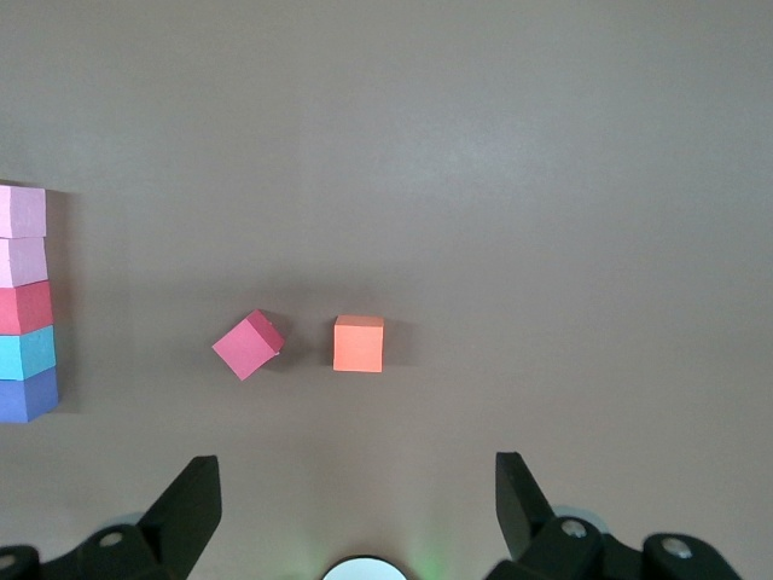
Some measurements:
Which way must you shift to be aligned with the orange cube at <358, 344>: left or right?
Left.
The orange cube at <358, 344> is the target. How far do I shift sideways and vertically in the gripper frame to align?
25 millimetres to the left and 56 millimetres down.
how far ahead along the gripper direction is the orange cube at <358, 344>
423 millimetres.
